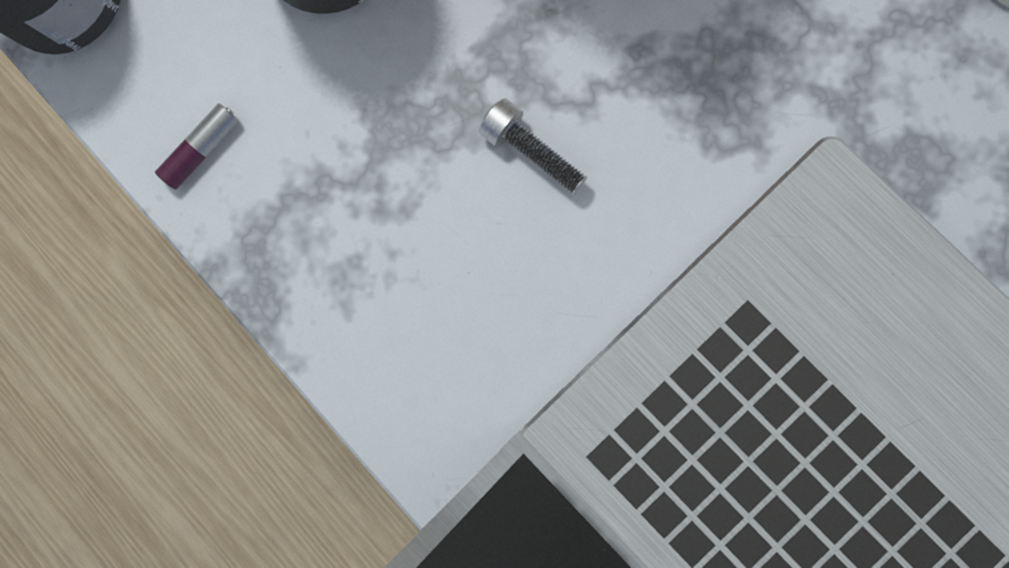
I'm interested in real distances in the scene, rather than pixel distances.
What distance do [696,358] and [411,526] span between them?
812 mm

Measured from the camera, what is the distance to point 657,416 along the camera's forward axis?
43.4cm

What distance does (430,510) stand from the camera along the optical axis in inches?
17.78

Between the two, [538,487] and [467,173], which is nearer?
[538,487]

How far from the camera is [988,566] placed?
417mm

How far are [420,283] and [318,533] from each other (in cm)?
81.0

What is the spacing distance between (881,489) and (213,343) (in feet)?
3.190

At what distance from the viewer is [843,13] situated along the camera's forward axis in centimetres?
45.8

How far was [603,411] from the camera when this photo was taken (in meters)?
0.437

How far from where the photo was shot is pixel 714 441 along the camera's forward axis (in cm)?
43.2

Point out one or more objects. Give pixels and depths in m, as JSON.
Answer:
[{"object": "bolt", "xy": [528, 144], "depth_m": 0.448}]

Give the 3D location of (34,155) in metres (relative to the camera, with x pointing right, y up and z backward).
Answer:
(-0.663, 0.182, -1.249)

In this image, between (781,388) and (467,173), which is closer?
(781,388)

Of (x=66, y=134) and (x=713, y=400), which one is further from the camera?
(x=66, y=134)

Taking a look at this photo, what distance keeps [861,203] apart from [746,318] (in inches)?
3.16

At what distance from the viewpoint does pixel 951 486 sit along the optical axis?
422mm

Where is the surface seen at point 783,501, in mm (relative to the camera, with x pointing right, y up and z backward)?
(135, -105, -427)

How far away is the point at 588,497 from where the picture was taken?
434mm
